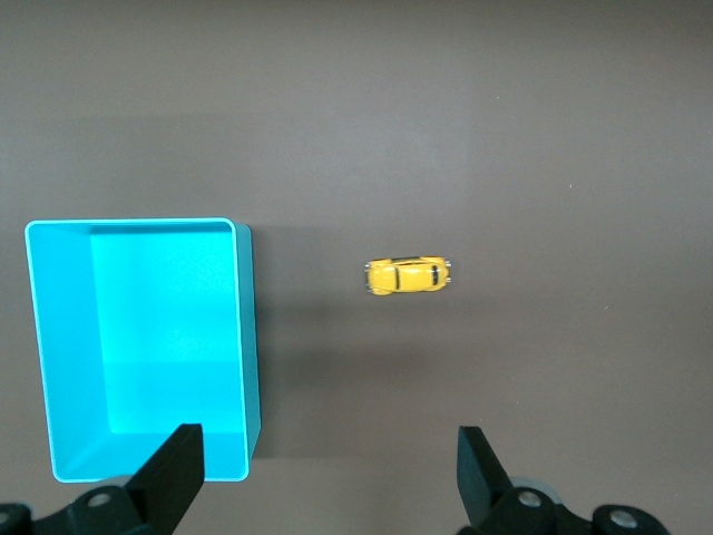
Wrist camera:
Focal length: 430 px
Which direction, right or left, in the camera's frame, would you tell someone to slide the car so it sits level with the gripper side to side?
left
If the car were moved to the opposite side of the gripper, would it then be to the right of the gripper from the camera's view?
no
